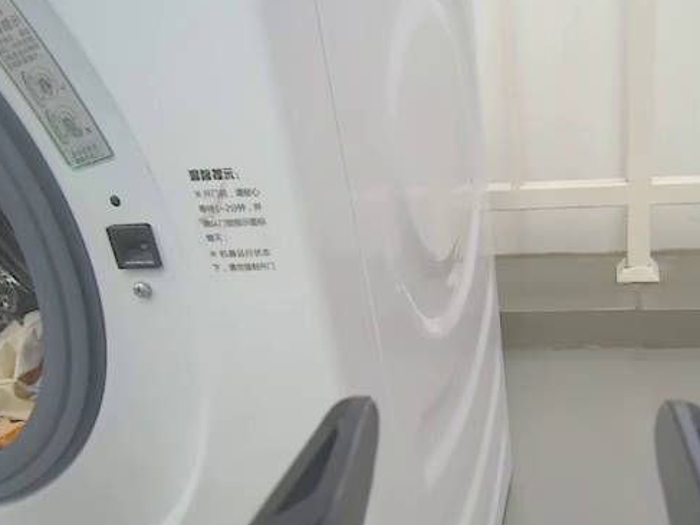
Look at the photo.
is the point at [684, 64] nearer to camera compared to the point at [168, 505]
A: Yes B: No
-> B
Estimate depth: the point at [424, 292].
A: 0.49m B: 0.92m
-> A
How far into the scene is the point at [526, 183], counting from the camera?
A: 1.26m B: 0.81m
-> A
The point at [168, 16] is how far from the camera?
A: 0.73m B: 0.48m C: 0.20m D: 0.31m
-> D
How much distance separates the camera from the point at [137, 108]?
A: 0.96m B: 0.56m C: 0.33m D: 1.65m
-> C
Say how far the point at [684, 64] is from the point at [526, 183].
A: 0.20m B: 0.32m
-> B
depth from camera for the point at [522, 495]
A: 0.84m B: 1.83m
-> A
